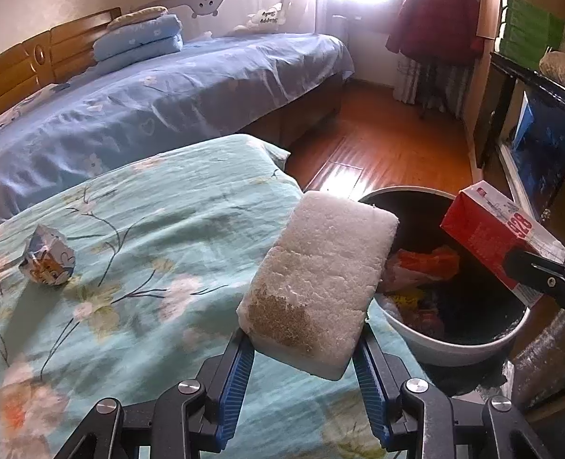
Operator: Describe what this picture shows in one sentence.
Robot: Black gripper fingers hold a whitish block with a brown stain above a floral cloth, with a round bin, a red and white box and a blue-covered bed nearby.
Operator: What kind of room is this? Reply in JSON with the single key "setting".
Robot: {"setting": "bedroom"}
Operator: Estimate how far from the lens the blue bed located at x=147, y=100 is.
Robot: Around 0.528 metres.
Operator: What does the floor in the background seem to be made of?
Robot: The floor seems to be made of reddish-brown wood.
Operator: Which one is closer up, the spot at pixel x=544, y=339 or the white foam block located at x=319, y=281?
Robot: That would be the white foam block located at x=319, y=281.
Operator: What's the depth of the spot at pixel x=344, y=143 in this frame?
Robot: Approximately 1.375 metres.
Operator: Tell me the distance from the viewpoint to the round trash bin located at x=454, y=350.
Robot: Looks like 0.157 metres.
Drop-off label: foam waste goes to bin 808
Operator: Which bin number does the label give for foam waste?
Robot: Bin 808
